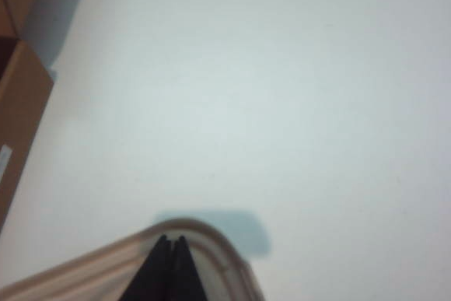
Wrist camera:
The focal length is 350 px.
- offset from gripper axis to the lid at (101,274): Left by 6.6 cm, down by 14.2 cm
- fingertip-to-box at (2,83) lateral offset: Left by 14.0 cm
